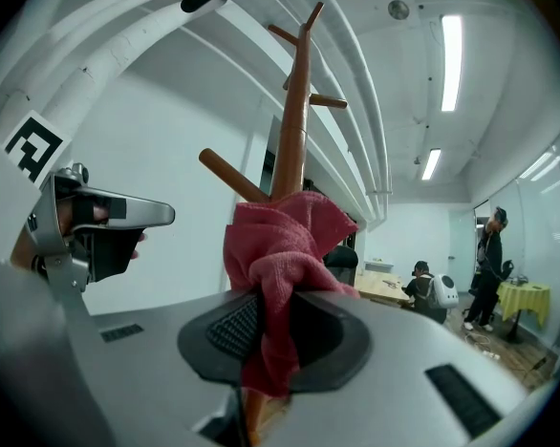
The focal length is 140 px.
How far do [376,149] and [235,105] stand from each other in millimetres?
1238

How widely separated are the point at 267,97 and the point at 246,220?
89.4cm

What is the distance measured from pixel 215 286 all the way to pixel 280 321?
0.54 m

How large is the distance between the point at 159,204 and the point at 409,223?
15.702 ft

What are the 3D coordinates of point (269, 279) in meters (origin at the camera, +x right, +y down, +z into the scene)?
(-0.007, 0.038, 0.094)

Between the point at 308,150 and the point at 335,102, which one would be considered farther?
the point at 308,150

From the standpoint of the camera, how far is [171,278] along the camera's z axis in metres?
0.40

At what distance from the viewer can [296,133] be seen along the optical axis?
0.462ft

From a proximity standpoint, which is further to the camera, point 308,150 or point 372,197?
point 372,197

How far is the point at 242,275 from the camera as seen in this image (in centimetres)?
11.3

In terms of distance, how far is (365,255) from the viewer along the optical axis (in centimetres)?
355.0

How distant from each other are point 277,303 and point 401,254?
447.9cm

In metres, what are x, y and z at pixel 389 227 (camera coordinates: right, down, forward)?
(3.056, 0.151, 3.502)

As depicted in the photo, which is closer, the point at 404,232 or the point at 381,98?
the point at 381,98

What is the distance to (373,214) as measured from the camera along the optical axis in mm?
3252

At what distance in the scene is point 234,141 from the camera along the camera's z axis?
0.56m

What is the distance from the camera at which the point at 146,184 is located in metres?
0.33

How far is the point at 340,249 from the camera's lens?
40.96 inches

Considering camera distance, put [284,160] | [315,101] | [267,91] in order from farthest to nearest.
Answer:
[267,91]
[315,101]
[284,160]

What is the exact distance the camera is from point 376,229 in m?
3.68

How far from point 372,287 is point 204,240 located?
58.86 inches

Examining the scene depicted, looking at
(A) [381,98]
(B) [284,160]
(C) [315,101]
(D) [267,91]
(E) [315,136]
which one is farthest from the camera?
(A) [381,98]

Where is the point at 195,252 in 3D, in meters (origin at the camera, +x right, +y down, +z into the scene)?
(-0.303, 0.108, 0.470)
